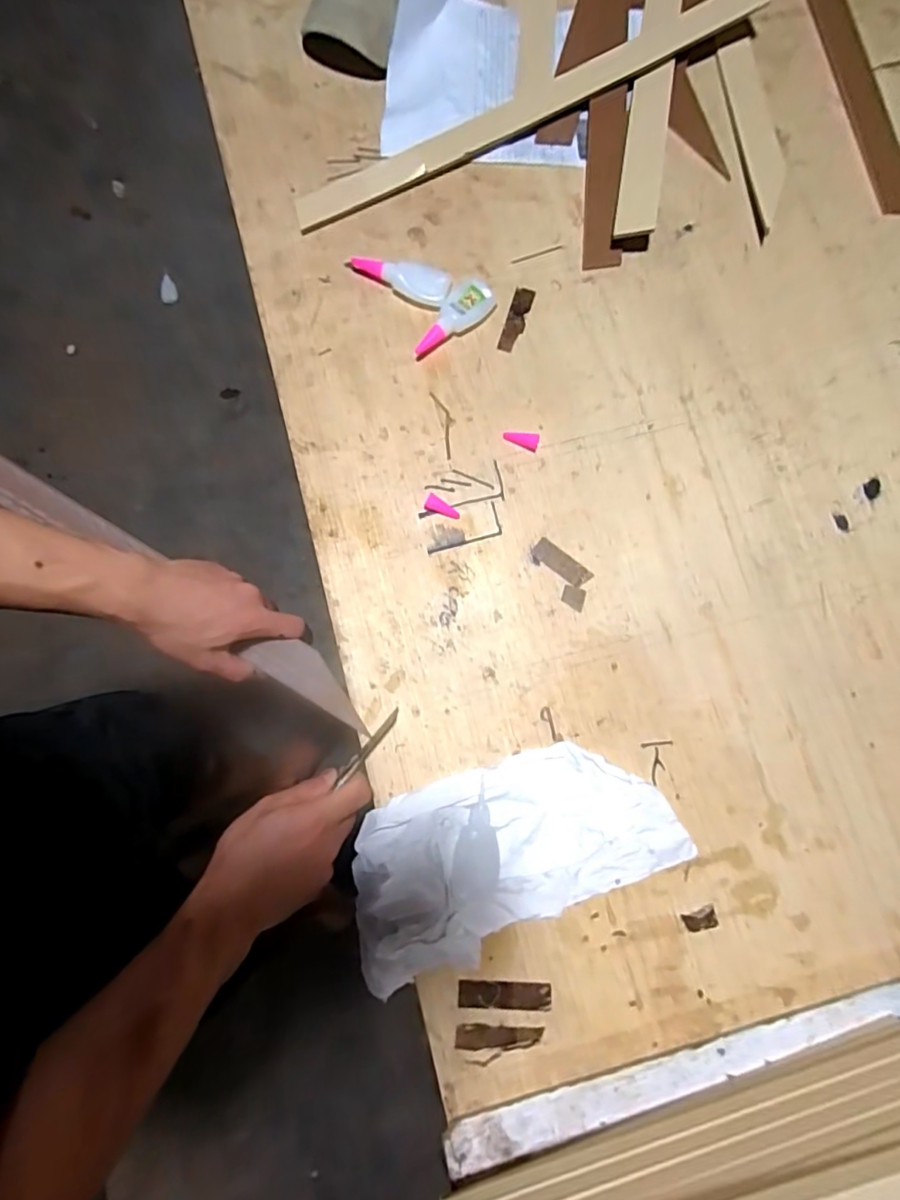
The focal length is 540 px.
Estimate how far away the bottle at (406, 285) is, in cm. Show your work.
Opposite edges: (349, 259), (448, 294)
True size ≈ 10.8 cm
Apparent size = √((448 − 349)² + (294 − 259)²) = 105 px
Depth = focal length × true size ÷ apparent size = 540 × 10.8 ÷ 105 = 55.5 cm
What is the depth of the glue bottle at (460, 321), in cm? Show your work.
Opposite edges: (414, 350), (493, 295)
True size ≈ 9.8 cm
Apparent size = √((493 − 414)² + (350 − 295)²) = 96 px
Depth = focal length × true size ÷ apparent size = 540 × 9.8 ÷ 96 = 55.1 cm
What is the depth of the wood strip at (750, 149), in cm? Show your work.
Opposite edges: (728, 44), (773, 225)
True size ≈ 20.4 cm
Apparent size = √((773 − 728)² + (225 − 44)²) = 187 px
Depth = focal length × true size ÷ apparent size = 540 × 20.4 ÷ 187 = 58.9 cm
